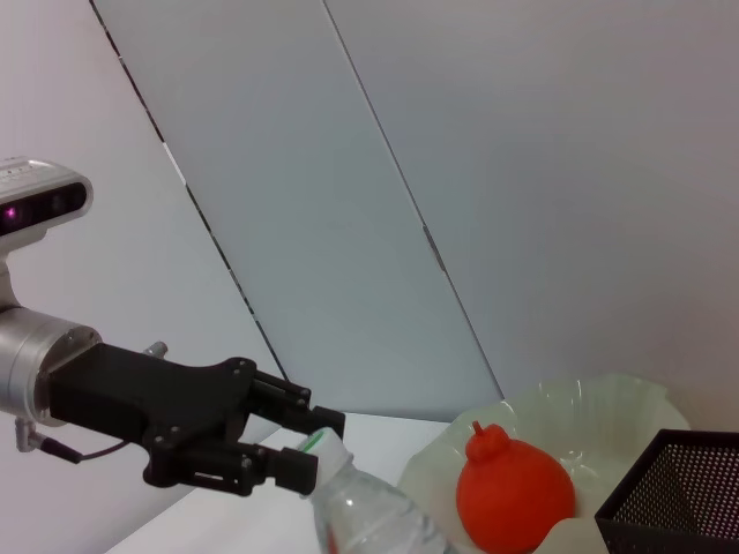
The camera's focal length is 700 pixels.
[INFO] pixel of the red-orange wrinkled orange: column 515, row 491
